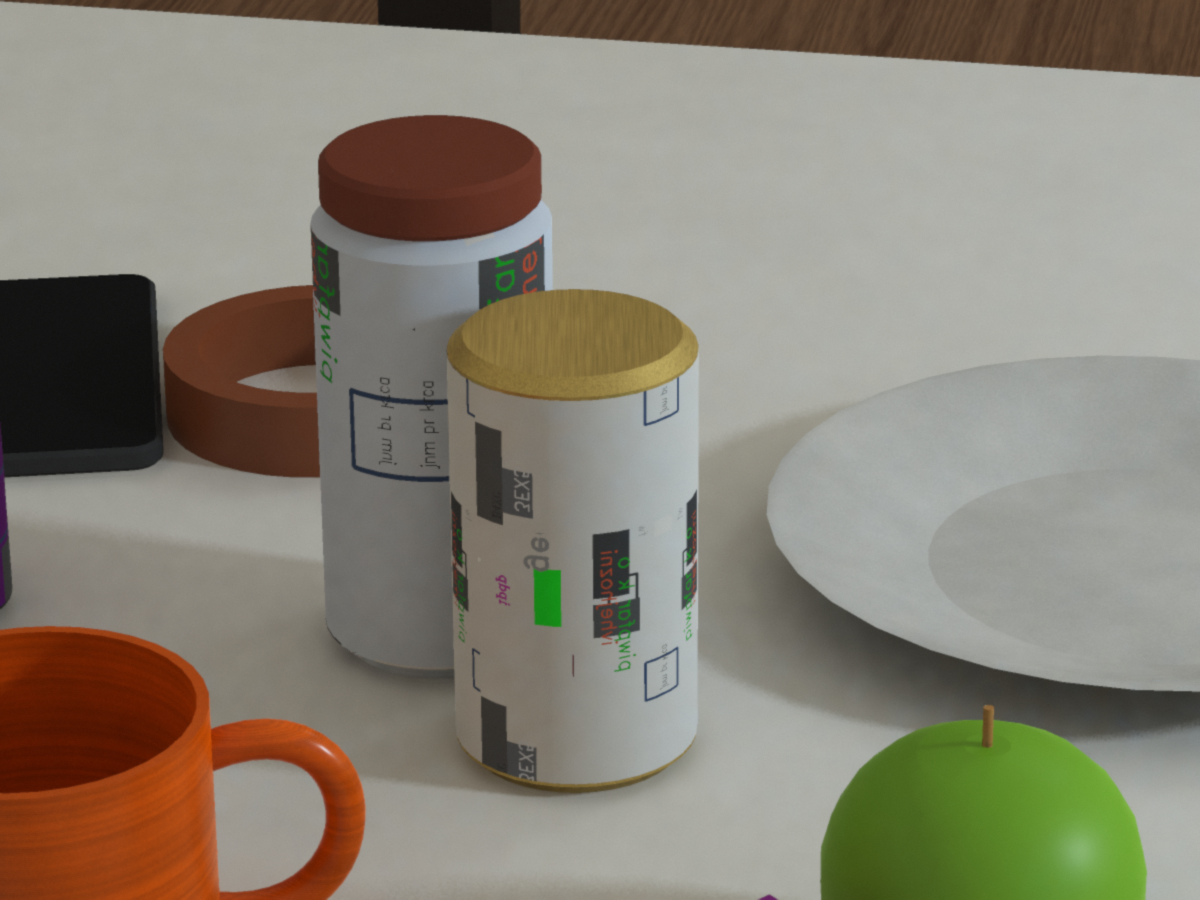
The distance between the lens and the jar is 1.121 metres.
In real life, the can at pixel (574, 538) is about 0.134 metres long.
From the image, the width of the can at pixel (574, 538) is estimated at 0.065 metres.
